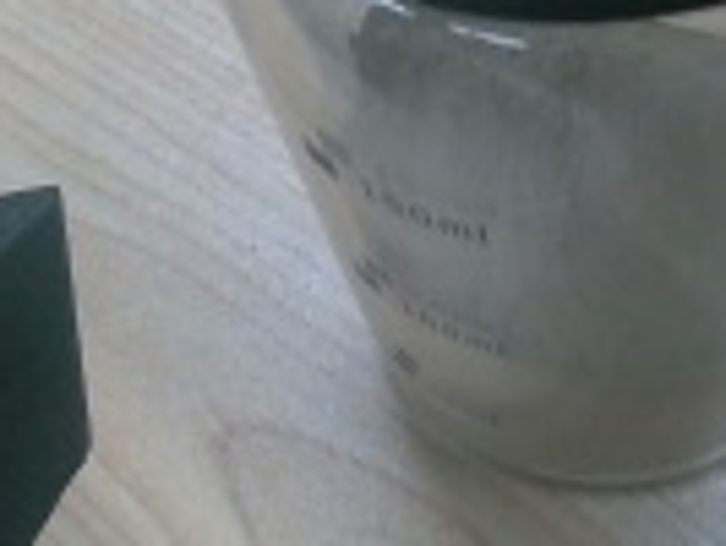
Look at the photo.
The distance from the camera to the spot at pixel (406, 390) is 5.1 in.
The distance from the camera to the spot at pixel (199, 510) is 5.3 in.
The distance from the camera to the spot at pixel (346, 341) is 5.6 in.
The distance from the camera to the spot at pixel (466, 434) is 5.0 in.
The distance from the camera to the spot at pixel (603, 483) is 4.9 in.
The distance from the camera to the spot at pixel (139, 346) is 5.7 in.
